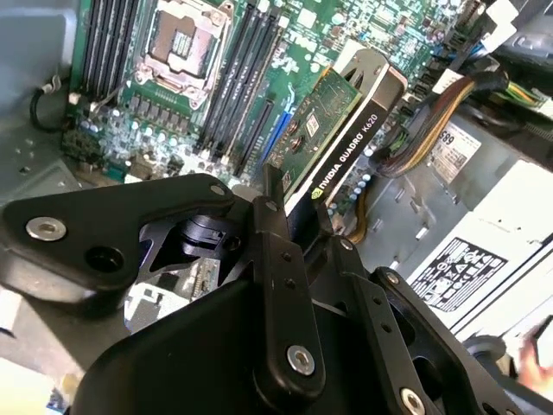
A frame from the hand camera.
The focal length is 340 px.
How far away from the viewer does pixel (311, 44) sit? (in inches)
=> 12.3
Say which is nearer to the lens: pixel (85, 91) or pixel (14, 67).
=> pixel (14, 67)
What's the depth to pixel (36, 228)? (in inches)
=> 2.5
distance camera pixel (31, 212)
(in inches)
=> 2.6
